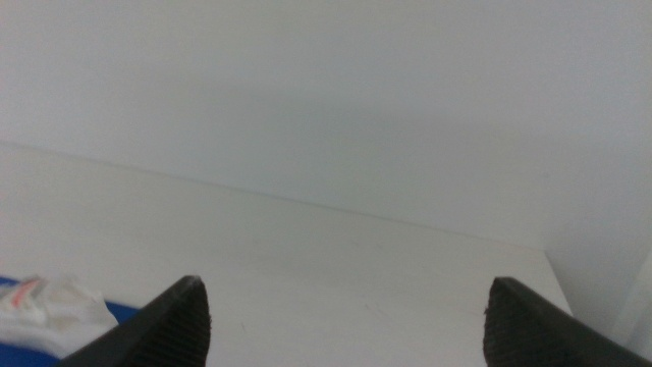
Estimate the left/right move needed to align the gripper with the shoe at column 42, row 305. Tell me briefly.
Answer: 232mm left or so.
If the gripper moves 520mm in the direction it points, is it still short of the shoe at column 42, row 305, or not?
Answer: no
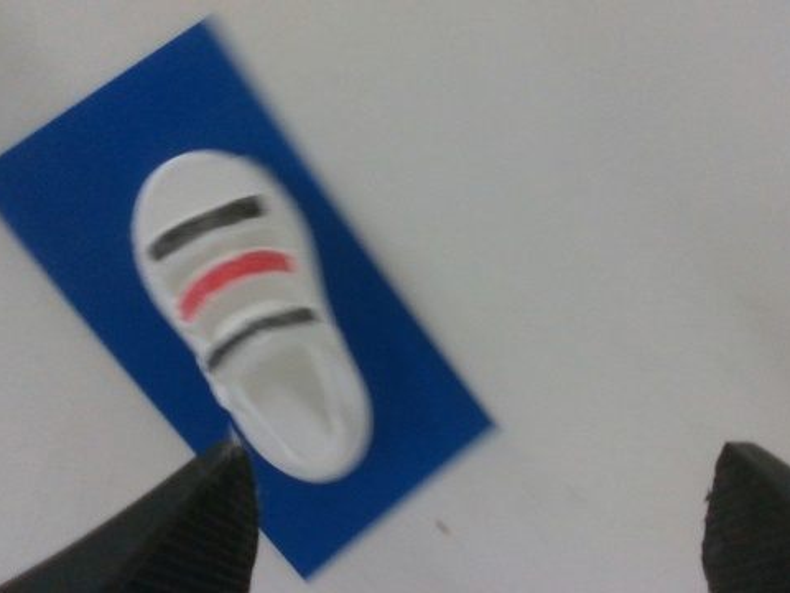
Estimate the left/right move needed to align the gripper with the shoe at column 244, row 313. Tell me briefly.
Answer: 76mm left or so.
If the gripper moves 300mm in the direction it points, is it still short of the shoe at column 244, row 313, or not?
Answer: no
